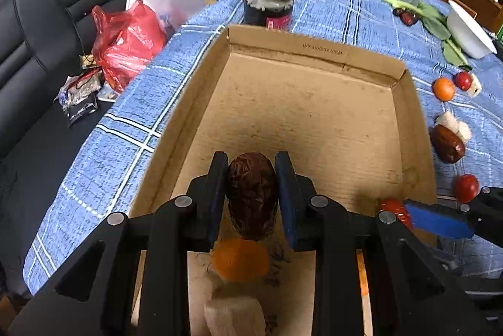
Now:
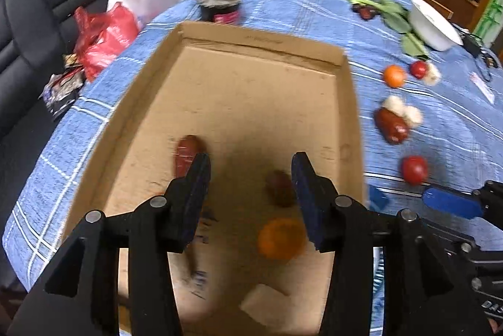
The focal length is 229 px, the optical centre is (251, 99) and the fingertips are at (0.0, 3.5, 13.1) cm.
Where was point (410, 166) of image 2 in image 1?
[464, 184]
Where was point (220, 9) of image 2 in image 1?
[274, 13]
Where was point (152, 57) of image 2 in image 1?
[198, 68]
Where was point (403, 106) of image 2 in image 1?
[456, 122]
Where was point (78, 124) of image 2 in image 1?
[107, 149]
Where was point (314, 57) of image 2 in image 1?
[373, 69]
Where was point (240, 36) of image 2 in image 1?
[296, 44]
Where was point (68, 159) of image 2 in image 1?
[98, 194]
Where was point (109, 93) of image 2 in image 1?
[144, 111]
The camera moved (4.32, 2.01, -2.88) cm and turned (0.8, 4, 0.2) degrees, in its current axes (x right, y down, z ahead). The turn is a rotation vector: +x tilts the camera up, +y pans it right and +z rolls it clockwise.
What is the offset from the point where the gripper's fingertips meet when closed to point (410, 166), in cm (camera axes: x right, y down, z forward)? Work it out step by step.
Same point in image 1: (464, 184)
Lens distortion: too large to triangulate
Depth by eye ≈ 17.7 cm
Right of the camera ≈ 15.7 cm
Down from the camera ≈ 6.5 cm
Offset = (right, down, depth) - fingertips = (15.7, 6.5, 17.7) - (0.0, 3.5, 13.1) = (15.7, 3.0, 4.6) cm
Between the fingers? no
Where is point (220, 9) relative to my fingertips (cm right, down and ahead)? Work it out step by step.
Same point in image 1: (274, 13)
Lens distortion: too large to triangulate
Depth by eye ≈ 26.4 cm
Right of the camera ≈ -3.8 cm
Down from the camera ≈ -11.0 cm
Offset = (right, down, depth) - fingertips = (-3.8, -11.0, 26.4) - (0.0, 3.5, 13.1) = (-3.8, -14.5, 13.3) cm
Between the fingers? no
